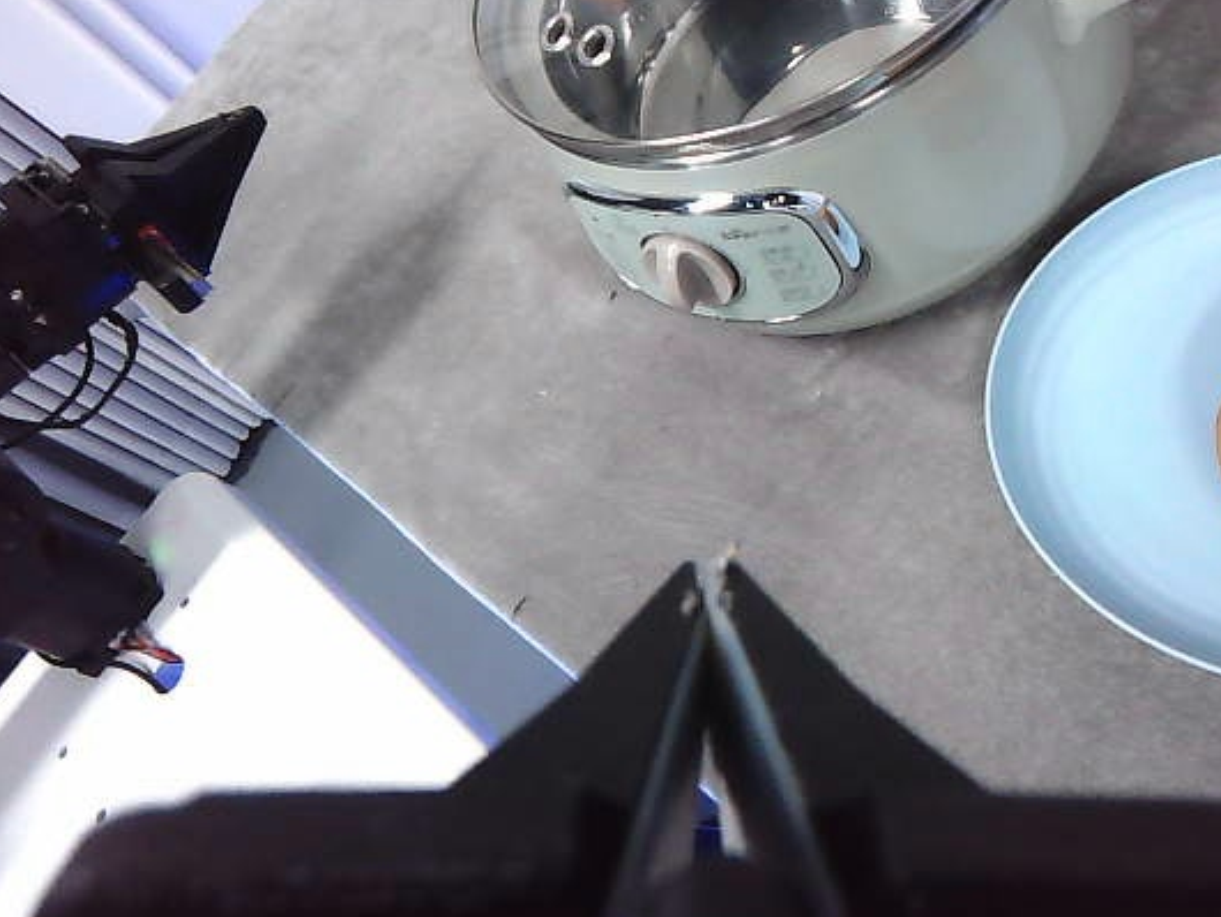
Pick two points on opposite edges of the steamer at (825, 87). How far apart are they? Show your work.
Real size ≈ 24.5 cm
Edge pixels: (489, 87), (1123, 87)
Apparent size = 1123 - 489 = 634 px
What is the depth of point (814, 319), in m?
0.41
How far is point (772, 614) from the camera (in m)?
0.11
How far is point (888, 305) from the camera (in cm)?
40.7
